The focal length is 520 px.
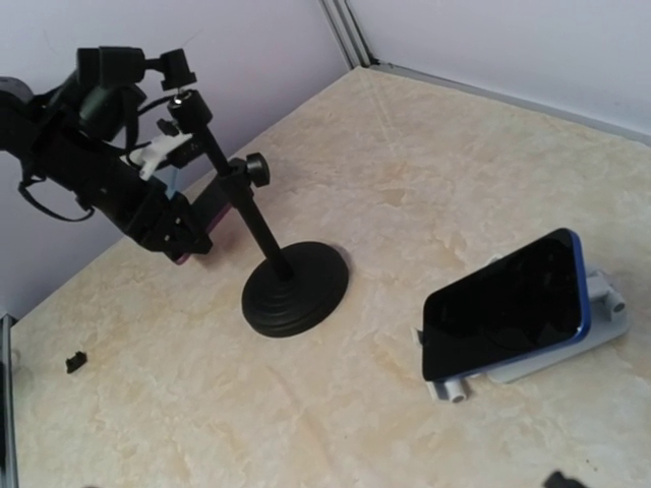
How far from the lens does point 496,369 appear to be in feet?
1.166

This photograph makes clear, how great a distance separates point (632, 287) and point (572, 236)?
0.396ft

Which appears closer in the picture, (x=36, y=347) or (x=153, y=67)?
(x=153, y=67)

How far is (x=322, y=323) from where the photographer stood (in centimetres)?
46.8

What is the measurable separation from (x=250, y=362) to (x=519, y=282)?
0.260 meters

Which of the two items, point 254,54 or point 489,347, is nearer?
point 489,347

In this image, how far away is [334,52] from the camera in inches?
34.26

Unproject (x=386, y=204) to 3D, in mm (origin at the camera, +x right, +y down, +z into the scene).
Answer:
(70, -42, 551)

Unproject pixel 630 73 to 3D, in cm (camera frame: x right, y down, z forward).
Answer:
(30.6, -16.9, 45.3)

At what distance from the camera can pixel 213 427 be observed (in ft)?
1.419

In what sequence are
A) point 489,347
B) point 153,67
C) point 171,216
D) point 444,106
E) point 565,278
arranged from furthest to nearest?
point 444,106 → point 171,216 → point 153,67 → point 489,347 → point 565,278

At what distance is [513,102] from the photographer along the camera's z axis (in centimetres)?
61.0

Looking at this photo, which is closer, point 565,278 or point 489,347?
point 565,278

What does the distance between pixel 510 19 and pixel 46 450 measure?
702mm

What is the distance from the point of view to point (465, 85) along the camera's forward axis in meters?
0.691

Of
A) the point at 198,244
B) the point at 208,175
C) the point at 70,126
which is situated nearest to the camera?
the point at 70,126

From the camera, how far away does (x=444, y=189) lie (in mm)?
529

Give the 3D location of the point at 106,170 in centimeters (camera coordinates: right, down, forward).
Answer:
(-21.2, -7.4, 49.0)

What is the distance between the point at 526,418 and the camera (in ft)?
1.069

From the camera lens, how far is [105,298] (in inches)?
26.00

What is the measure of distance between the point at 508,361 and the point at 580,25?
36.7 centimetres

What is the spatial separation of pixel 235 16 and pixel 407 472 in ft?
2.277

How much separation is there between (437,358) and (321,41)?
0.654 m
